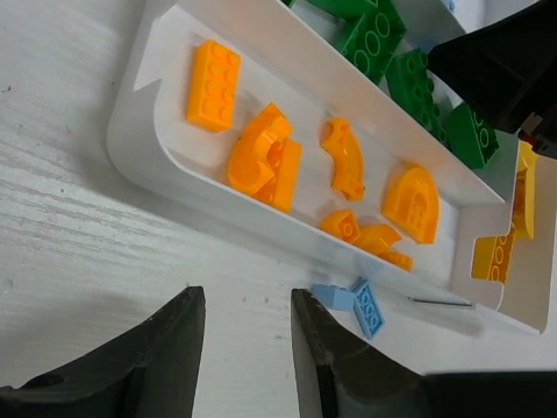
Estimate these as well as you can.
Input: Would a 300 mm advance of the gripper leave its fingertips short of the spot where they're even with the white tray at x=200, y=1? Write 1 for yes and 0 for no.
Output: 0
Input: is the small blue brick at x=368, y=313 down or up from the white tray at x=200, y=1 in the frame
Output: down
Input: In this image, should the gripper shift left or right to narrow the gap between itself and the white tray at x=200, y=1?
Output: left
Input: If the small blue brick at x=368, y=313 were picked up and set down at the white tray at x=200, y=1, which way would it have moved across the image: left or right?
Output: left
